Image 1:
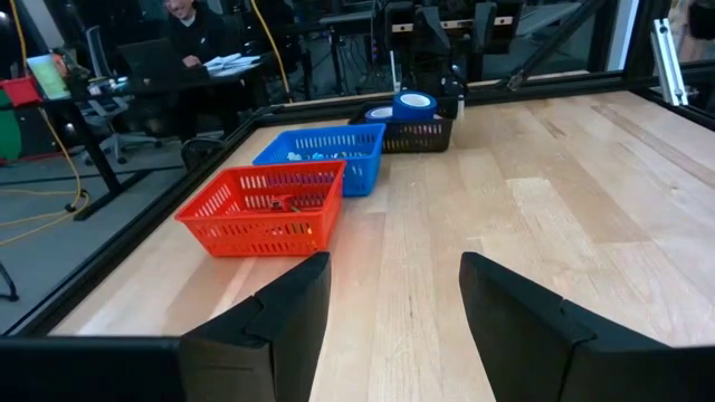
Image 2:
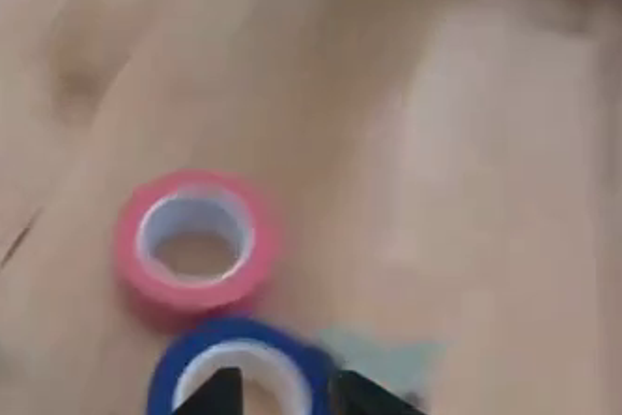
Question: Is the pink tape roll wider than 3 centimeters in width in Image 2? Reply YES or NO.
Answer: YES

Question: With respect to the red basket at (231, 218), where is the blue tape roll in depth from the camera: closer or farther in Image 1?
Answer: farther

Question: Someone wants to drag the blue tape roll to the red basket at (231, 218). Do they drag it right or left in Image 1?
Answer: left

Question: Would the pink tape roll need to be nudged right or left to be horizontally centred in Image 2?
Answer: right

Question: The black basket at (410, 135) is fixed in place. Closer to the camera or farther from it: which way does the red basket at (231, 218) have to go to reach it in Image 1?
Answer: farther

